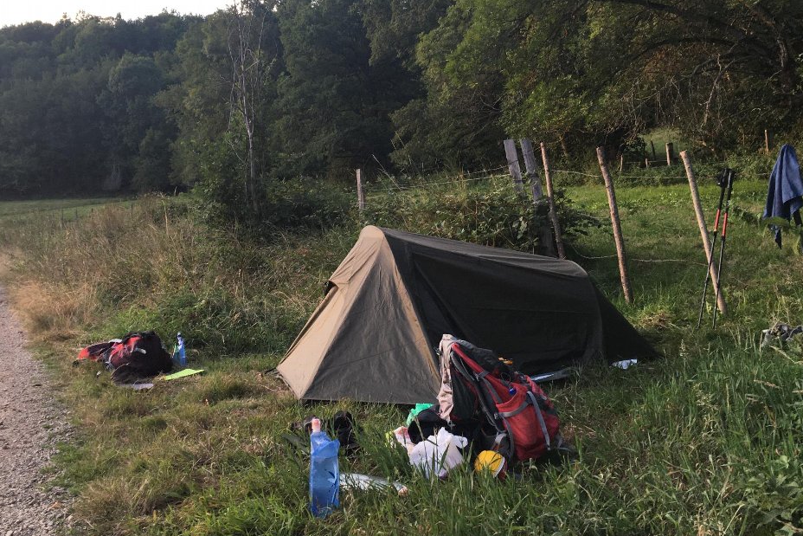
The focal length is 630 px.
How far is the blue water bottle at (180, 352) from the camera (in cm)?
675.8
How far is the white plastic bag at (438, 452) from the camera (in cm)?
332.4
